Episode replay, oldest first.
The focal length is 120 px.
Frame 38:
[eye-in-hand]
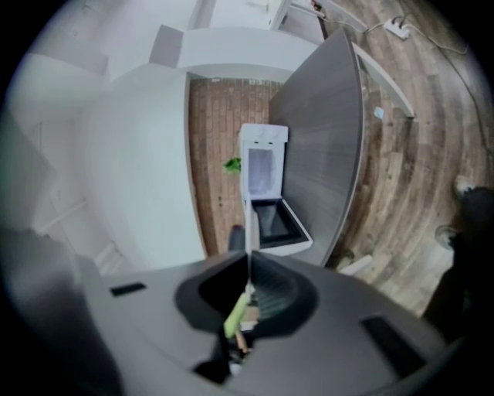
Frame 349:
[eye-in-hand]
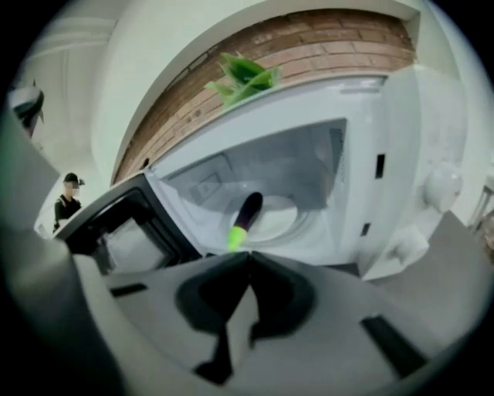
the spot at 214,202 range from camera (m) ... 0.34
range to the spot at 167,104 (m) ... 0.47
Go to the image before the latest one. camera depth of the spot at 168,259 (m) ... 1.10
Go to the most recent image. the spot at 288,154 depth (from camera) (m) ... 0.33
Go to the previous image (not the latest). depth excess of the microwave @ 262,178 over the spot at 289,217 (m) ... 0.38
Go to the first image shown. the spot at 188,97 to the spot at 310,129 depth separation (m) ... 0.28
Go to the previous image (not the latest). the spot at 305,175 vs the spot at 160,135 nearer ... spot at 305,175
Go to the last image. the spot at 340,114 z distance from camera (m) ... 0.06
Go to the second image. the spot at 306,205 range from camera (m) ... 0.25
